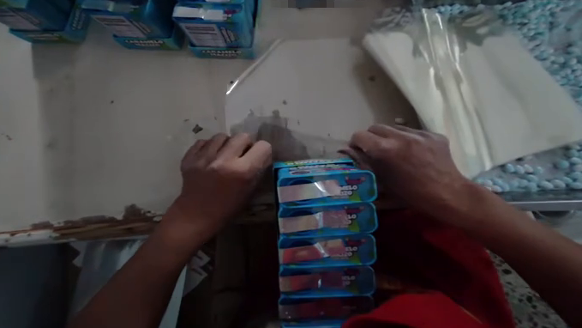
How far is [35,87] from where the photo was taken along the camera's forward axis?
1.209 ft

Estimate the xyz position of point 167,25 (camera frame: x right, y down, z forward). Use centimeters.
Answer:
(-16.1, -23.6, 31.6)

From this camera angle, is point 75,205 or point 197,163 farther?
point 75,205

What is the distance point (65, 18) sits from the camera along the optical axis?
1.086 feet

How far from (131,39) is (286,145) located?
0.952 feet

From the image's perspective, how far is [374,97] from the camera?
0.37 m

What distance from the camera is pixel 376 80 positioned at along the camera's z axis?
36.6 cm

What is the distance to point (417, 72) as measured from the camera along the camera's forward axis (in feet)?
1.18

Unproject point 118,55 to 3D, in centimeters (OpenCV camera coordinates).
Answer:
(-26.0, -21.4, 37.1)

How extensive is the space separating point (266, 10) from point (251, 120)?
231 mm

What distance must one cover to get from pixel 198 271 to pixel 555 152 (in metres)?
0.73

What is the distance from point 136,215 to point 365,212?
28.7cm

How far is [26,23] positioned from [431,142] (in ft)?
1.79

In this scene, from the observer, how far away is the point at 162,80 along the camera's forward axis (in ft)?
1.22

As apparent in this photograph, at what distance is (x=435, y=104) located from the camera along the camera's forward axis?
0.36 m

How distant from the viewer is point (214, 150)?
0.27 m

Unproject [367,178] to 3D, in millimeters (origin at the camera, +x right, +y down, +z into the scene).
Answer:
(64, 15, 240)

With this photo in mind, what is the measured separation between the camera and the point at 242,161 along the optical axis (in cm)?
26.3

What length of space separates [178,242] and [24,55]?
43.4 cm
